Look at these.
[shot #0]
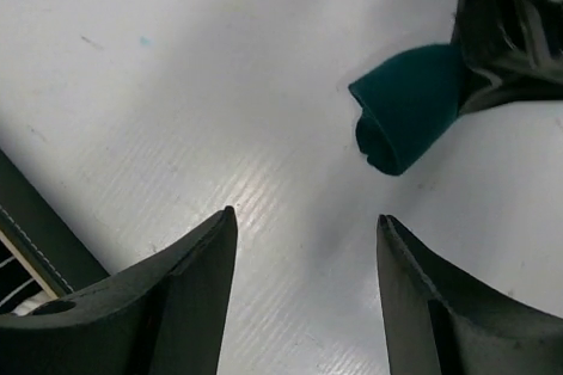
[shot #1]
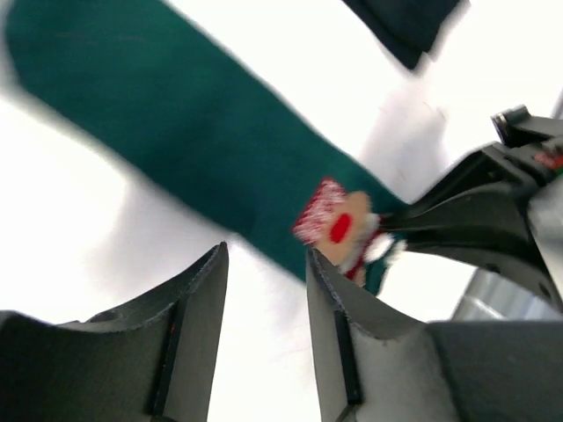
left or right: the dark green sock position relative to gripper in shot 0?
Right.
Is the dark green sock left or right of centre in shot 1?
Left.
